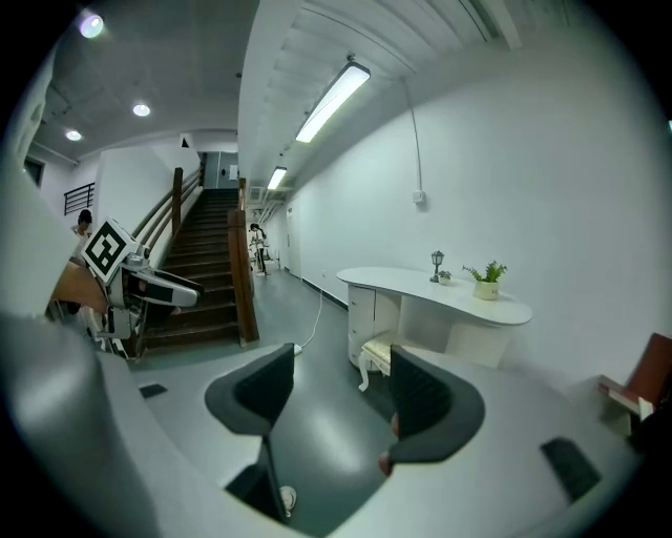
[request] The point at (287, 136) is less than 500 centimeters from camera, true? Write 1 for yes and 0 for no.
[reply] 1
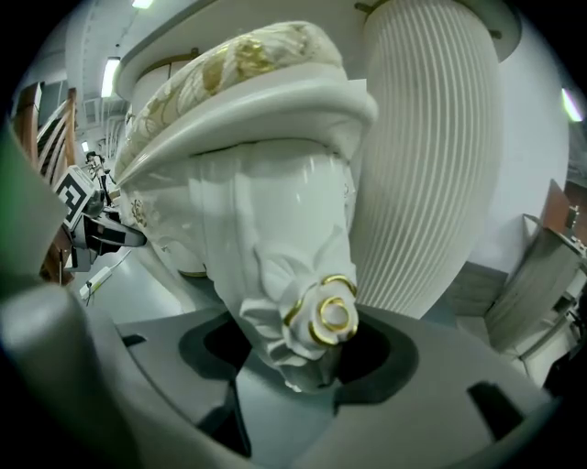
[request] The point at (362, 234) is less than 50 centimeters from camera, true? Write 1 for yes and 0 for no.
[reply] 1
